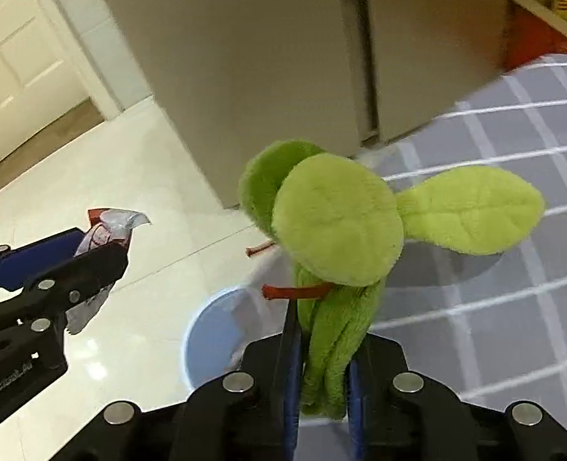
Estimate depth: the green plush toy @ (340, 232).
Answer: 7.8 cm
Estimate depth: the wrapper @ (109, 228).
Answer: 16.9 cm
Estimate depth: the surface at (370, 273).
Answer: 7.9 cm
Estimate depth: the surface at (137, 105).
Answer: 143.6 cm
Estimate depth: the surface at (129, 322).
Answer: 96.2 cm
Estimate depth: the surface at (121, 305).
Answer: 99.4 cm
